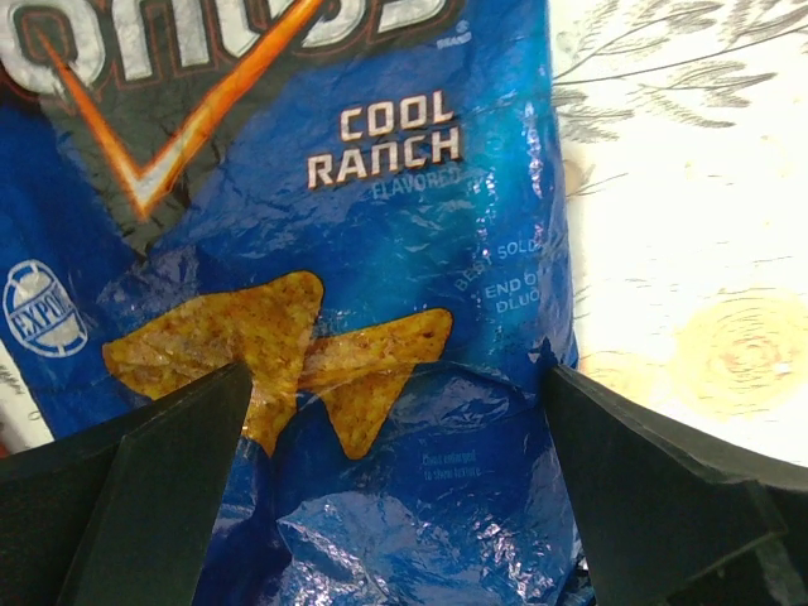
Aligning the TCP with the blue packet requires a shift to the left.
The forward distance from the fingertips along the approach axis to the blue packet is 3 cm.
